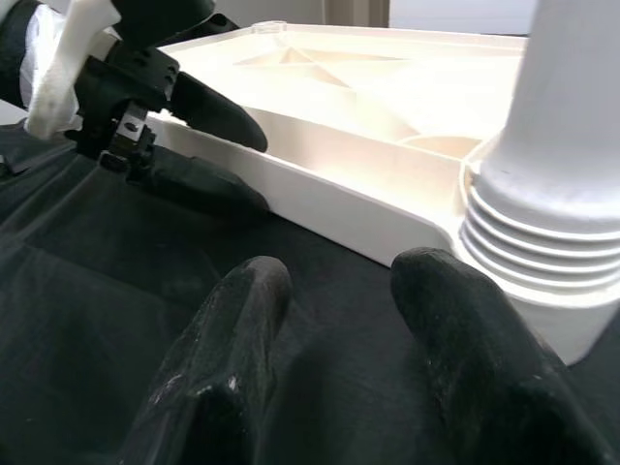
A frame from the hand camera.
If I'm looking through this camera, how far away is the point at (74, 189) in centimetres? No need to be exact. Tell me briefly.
Around 26 cm.
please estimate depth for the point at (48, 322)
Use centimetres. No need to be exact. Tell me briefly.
Maybe 16 cm.
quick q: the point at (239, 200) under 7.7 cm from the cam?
nope
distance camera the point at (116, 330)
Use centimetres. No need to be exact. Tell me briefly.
Close to 16 cm.
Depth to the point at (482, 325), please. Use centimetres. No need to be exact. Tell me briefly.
Estimated at 6 cm.
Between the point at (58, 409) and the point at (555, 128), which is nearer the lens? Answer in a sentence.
That's the point at (555, 128).
